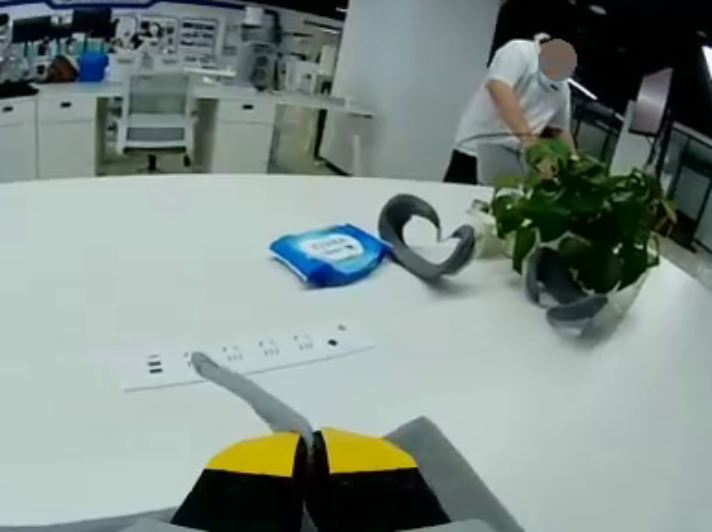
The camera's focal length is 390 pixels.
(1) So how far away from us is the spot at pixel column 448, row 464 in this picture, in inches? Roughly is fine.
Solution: 13 inches
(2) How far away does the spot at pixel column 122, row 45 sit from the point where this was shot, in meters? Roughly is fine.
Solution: 4.27 meters
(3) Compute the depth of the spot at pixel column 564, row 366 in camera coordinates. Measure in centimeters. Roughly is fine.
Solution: 51 centimeters
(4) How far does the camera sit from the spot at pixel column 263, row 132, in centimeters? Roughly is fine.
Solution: 255 centimeters
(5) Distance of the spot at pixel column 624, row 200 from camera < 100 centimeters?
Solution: yep
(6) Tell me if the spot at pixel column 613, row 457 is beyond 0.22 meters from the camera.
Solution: yep
